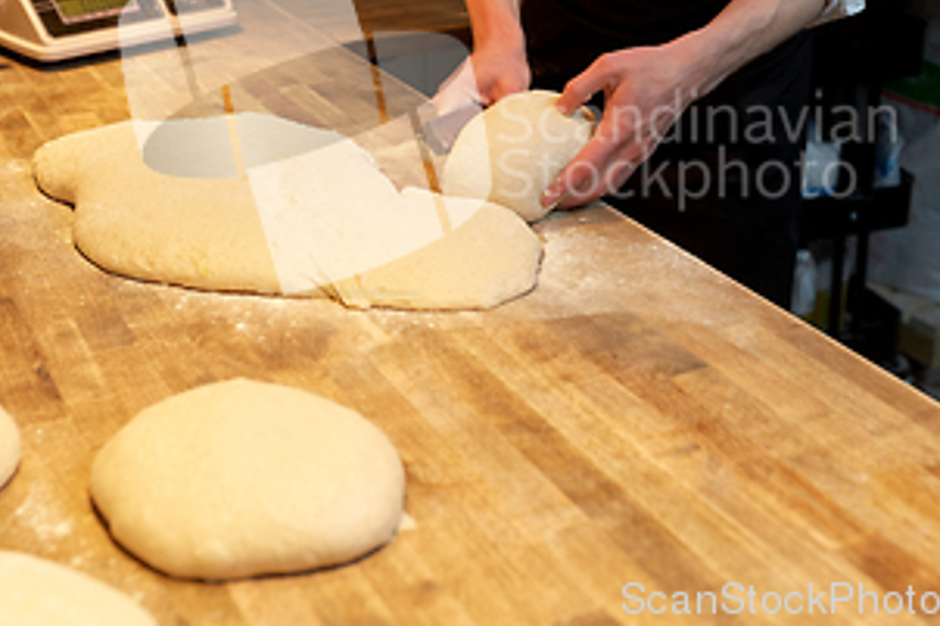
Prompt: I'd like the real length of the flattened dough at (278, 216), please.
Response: 50 centimeters

